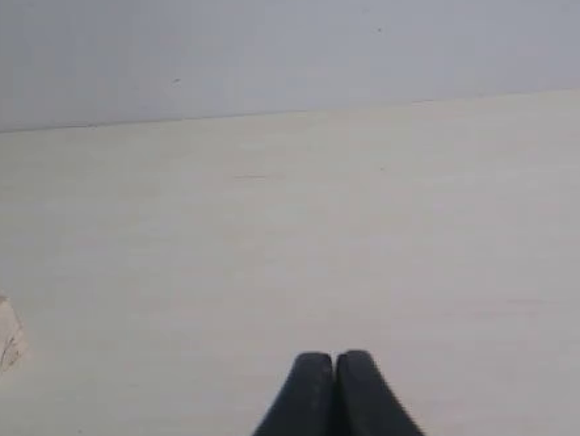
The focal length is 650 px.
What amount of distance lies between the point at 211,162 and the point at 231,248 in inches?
5.85

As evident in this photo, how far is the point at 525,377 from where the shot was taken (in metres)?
0.358

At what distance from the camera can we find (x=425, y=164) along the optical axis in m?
0.579

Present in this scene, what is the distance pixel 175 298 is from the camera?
0.446 meters

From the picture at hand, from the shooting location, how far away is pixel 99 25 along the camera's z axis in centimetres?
63.7

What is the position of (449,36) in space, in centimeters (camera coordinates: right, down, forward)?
(16.0, -18.2, 64.4)

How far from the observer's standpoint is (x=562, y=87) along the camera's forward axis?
0.678 meters

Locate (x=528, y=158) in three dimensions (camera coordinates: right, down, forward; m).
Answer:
(0.215, -0.054, 0.574)

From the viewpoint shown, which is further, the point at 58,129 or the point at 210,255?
the point at 58,129

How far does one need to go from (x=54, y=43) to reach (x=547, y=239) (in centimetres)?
49.1

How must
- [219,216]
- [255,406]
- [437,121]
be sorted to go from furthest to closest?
[437,121] → [219,216] → [255,406]

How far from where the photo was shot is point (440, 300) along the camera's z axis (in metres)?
0.421

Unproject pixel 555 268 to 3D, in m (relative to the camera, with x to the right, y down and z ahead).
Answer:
(0.183, 0.035, 0.438)

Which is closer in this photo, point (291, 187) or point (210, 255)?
point (210, 255)

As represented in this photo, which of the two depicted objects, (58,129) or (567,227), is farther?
(58,129)

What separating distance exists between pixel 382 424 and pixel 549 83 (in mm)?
664

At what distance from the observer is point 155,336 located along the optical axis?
0.415 meters

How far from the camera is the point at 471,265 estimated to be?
0.448 metres

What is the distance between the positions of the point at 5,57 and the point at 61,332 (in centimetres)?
35.1

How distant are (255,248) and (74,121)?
1.037 ft

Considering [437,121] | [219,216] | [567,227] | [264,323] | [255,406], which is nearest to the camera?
[255,406]

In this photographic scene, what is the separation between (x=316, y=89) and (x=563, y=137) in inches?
9.82

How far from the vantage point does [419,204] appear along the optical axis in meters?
0.522
